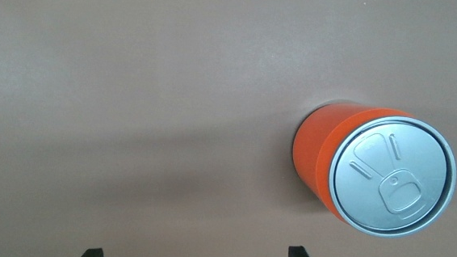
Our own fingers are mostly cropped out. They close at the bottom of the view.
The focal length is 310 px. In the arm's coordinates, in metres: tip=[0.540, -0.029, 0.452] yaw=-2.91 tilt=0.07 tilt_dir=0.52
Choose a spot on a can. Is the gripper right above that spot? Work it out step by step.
Can: pixel (378, 165)
Spot straight below the gripper: (225, 136)
Offset right in the image: about 0.210 m
Offset up in the image: about -0.014 m
Image right, in the arm's axes = (cos(yaw), sin(yaw)) = (cos(-2.91), sin(-2.91)) = (-0.973, -0.230)
Image up, in the arm's axes = (-sin(yaw), cos(yaw)) = (0.230, -0.973)
Move = offset right * image right + offset up * image up = 0.210 * (-0.973, -0.230) + (-0.014) * (0.230, -0.973) = (-0.208, -0.035) m
New position = tip + move = (0.540, -0.029) + (-0.208, -0.035) = (0.332, -0.064) m
Distance to move = sqrt((-0.208)^2 + (-0.035)^2) = 0.211 m
Lined up (within 0.02 m)? 0.211 >= 0.02, so no
